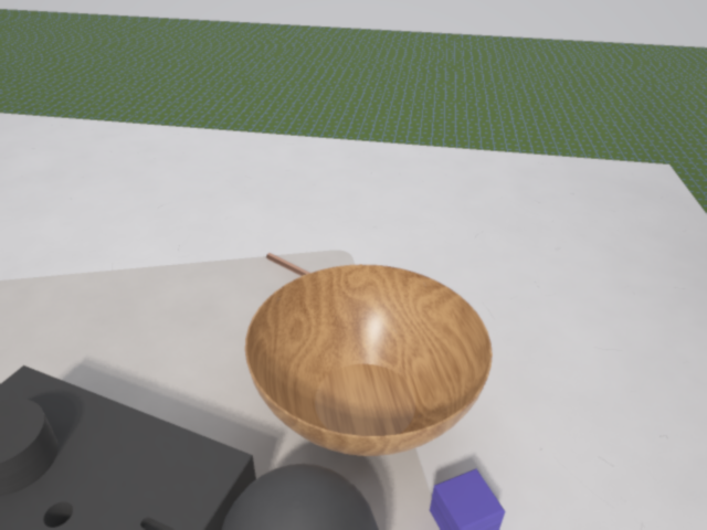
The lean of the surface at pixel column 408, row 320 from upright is 36 degrees.
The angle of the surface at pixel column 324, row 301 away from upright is 27 degrees.
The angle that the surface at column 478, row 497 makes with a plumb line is 90 degrees.
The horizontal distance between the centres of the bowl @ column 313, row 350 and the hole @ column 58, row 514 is 161 millimeters.
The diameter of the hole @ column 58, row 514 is 11 millimeters.
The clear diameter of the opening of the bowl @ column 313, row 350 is 130 millimeters.
